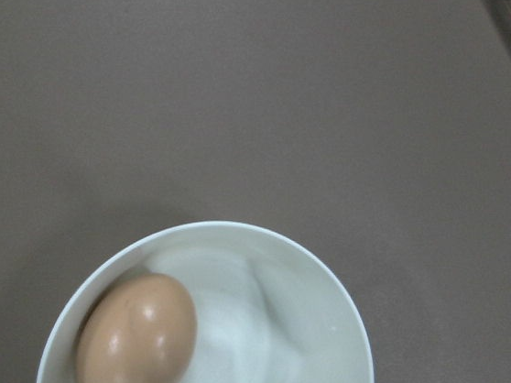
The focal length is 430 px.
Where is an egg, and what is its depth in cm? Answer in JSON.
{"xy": [137, 337], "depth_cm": 15.6}
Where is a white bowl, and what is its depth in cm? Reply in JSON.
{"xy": [282, 345], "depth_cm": 19.5}
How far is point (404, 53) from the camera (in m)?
0.219
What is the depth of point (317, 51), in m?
0.211
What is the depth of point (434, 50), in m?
0.222
